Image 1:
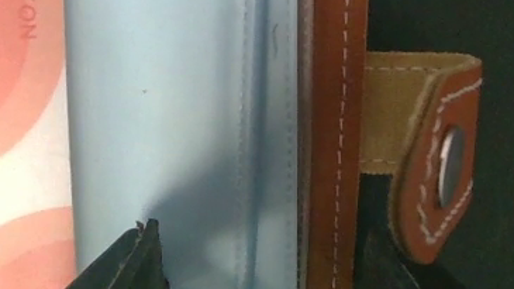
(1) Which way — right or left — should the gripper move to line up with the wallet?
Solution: Right.
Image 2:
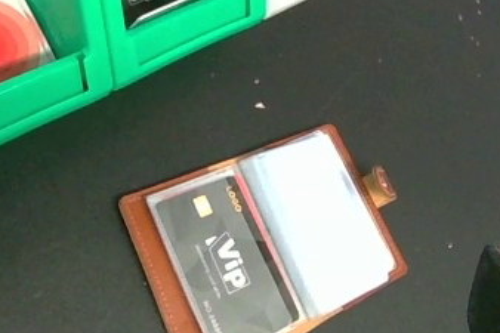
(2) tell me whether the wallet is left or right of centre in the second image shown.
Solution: Left.
